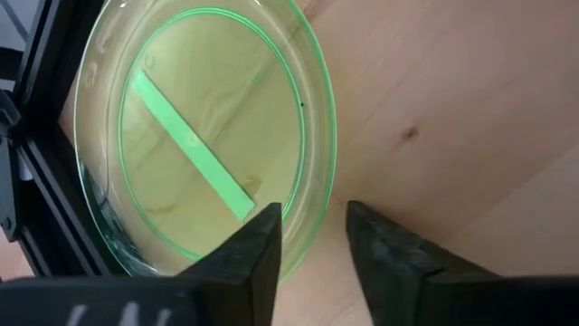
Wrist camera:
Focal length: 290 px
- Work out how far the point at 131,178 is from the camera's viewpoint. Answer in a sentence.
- In camera coordinates, the point at 131,178 has a depth of 16.2 cm.
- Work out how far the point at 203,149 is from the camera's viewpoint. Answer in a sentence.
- In camera coordinates, the point at 203,149 has a depth of 13.3 cm.
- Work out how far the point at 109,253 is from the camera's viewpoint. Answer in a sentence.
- In camera coordinates, the point at 109,253 has a depth of 16.1 cm.
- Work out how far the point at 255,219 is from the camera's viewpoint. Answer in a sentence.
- In camera coordinates, the point at 255,219 has a depth of 8.8 cm.
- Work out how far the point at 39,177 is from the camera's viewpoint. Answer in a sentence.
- In camera coordinates, the point at 39,177 has a depth of 17.3 cm.
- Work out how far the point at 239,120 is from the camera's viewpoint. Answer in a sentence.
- In camera coordinates, the point at 239,120 has a depth of 12.2 cm.
